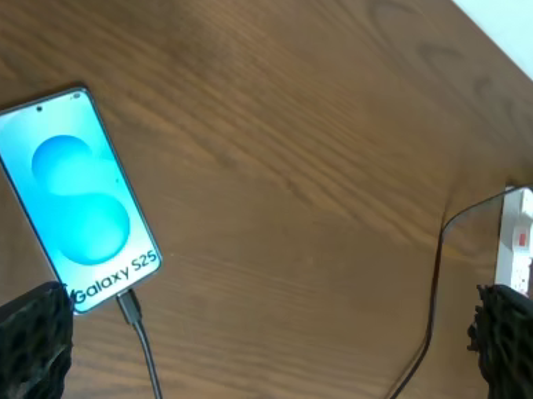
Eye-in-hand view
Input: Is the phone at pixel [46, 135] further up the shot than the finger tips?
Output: yes
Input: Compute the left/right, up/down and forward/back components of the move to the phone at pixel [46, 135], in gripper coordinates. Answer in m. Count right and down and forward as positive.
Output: [-0.151, 0.049, 0.201]
